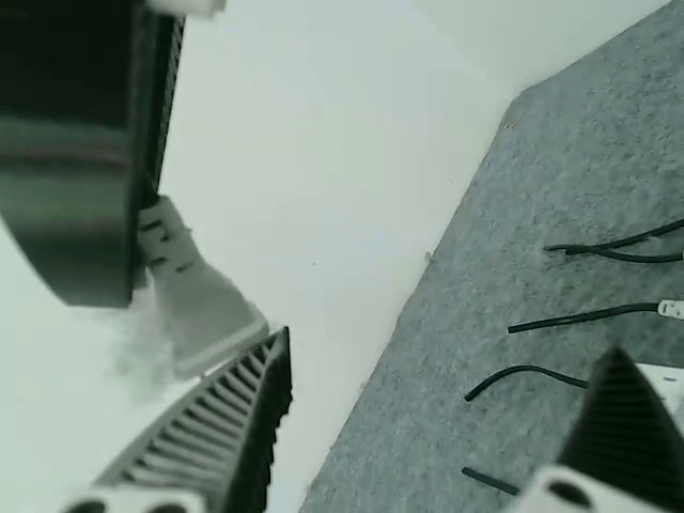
Query: Please compare point <358, 320> and point <102, 130> and say which is nearer to the camera.
A: point <102, 130> B: point <358, 320>
Result: A: point <102, 130>
Query: Please compare point <498, 51> and point <91, 301> and say which is nearer to the camera.
A: point <498, 51> B: point <91, 301>
Result: B: point <91, 301>
Query: Please compare point <607, 231> and point <190, 172> and say which is nearer to the camera.
A: point <607, 231> B: point <190, 172>
Result: A: point <607, 231>
Query: Could you tell me how far apart point <607, 231> and point <358, 320> really are?
A: 11.0in B: 18.8in
Result: A: 11.0in
